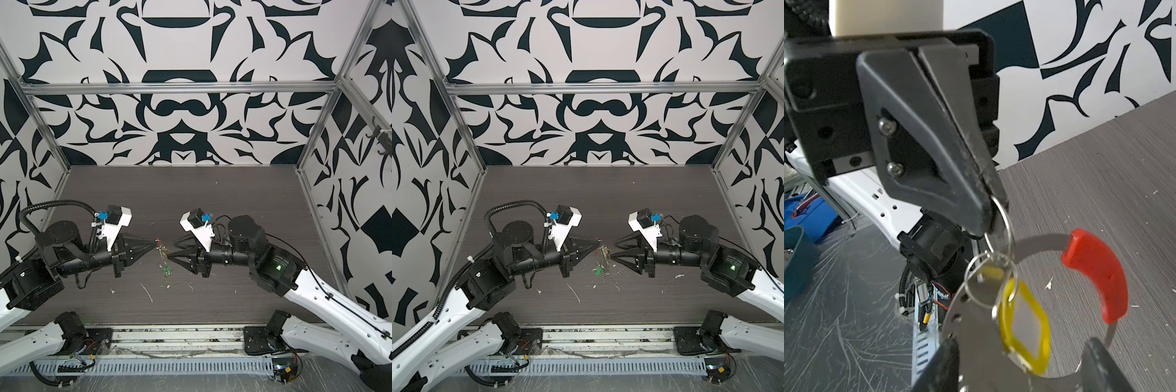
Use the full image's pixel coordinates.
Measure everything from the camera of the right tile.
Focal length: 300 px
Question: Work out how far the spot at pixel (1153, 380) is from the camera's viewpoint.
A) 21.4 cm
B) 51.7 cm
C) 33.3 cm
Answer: C

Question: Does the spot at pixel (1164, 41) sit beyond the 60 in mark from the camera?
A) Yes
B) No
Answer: B

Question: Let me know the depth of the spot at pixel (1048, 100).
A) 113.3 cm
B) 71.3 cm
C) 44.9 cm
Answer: B

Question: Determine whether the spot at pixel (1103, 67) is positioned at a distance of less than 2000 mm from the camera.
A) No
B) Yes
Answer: B

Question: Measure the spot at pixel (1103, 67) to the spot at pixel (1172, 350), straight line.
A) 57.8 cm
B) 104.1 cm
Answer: A

